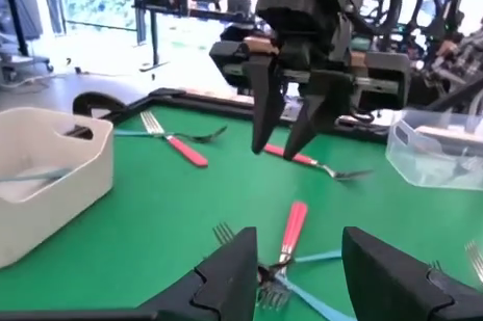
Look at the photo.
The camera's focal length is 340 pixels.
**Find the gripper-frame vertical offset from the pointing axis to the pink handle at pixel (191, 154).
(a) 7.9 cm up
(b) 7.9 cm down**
(b) 7.9 cm down

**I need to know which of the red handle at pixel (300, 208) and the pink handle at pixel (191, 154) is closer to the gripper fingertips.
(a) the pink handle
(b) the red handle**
(b) the red handle

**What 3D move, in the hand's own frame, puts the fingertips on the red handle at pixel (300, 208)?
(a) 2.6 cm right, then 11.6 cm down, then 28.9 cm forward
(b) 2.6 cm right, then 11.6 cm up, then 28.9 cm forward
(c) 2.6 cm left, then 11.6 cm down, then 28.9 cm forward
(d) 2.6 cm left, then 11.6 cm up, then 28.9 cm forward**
(a) 2.6 cm right, then 11.6 cm down, then 28.9 cm forward

